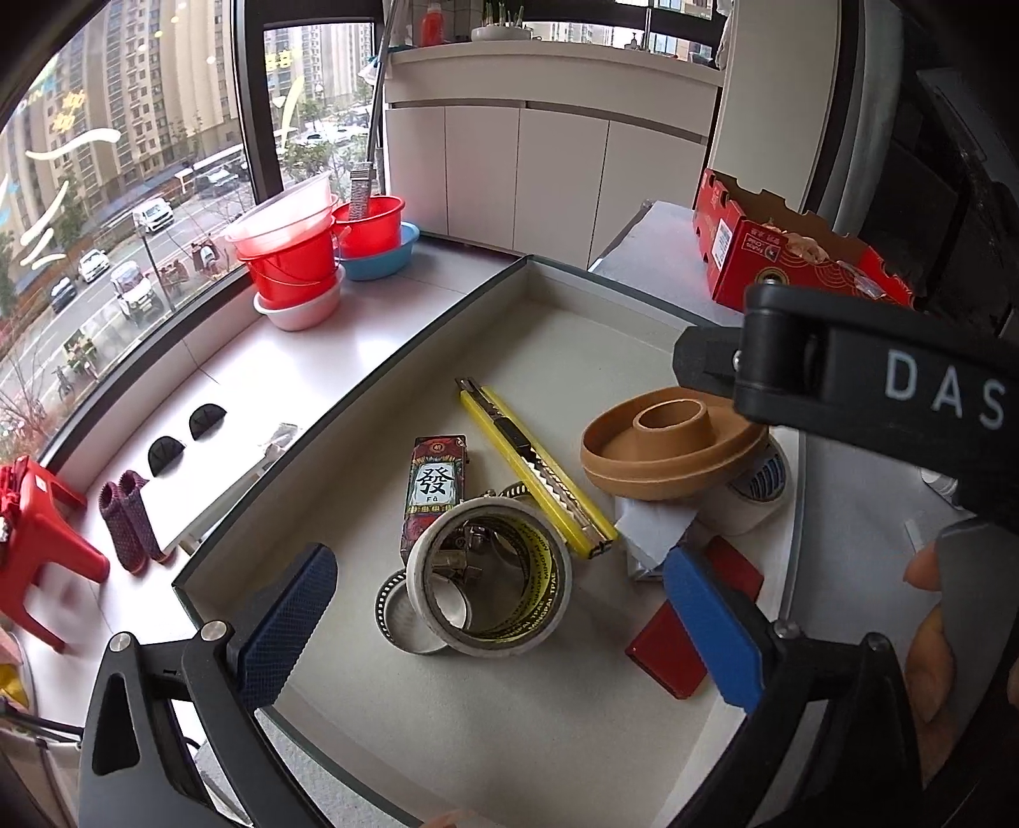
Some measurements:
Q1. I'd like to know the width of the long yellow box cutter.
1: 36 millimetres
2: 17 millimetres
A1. 2

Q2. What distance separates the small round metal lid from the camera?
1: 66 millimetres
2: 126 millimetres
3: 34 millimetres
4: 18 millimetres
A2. 2

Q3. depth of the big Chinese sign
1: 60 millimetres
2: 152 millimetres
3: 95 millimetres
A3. 2

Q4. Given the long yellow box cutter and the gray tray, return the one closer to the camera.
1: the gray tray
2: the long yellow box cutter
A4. 2

